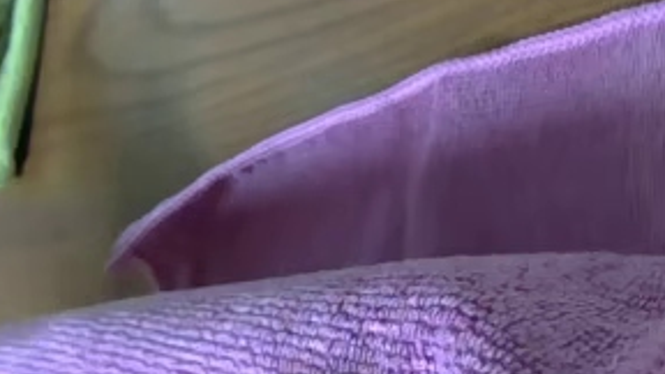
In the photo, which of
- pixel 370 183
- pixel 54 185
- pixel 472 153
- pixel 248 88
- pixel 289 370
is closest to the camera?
pixel 289 370

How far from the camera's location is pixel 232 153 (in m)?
0.33

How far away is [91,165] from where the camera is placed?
0.44 meters

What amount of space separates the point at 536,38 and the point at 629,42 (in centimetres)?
3.1

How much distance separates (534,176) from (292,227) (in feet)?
0.36

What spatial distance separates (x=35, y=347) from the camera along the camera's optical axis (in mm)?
184

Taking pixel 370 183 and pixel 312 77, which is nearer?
pixel 370 183

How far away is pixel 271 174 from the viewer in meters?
0.29

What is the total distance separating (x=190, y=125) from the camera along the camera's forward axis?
0.36 m

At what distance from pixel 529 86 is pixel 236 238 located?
0.14 metres

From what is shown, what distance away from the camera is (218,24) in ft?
1.16

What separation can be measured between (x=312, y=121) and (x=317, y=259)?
0.05m

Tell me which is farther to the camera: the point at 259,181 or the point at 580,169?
the point at 259,181

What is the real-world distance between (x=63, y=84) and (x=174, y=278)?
20.3 cm

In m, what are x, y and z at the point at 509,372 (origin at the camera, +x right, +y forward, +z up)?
(0.020, 0.081, -0.021)

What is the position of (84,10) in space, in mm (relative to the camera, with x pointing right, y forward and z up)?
(-138, 477, 99)

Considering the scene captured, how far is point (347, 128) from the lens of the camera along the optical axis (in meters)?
0.26

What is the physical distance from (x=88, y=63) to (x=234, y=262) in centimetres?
20.8

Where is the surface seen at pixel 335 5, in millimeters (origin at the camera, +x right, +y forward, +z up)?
(3, 288, 66)

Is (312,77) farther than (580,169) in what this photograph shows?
Yes

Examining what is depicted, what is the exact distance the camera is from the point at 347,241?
251 millimetres

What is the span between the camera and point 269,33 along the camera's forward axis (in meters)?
0.32

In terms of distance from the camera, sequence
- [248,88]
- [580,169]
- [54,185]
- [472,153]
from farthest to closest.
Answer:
[54,185] → [248,88] → [472,153] → [580,169]
